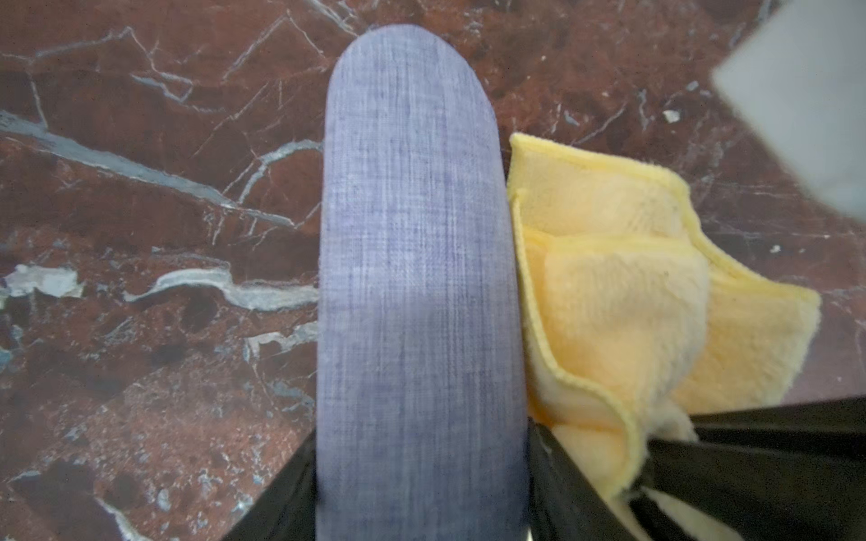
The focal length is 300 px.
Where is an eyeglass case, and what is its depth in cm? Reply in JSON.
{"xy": [416, 281], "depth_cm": 7.8}
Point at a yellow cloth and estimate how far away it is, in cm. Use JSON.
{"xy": [624, 304], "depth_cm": 8.6}
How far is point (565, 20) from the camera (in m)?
0.12
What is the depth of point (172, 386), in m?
0.13
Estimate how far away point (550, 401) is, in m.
0.09
